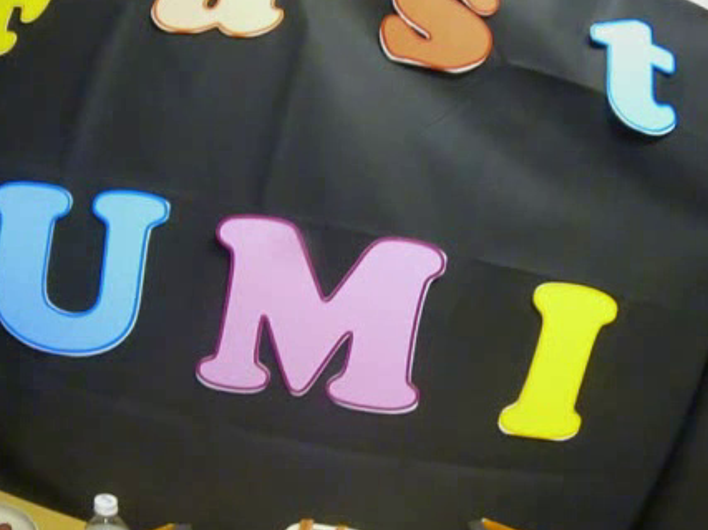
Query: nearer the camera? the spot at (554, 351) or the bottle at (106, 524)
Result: the bottle at (106, 524)
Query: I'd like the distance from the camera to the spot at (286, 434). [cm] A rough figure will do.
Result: 81 cm
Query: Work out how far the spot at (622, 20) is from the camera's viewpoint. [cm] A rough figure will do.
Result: 86 cm
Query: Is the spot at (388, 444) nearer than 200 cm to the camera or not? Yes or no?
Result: yes
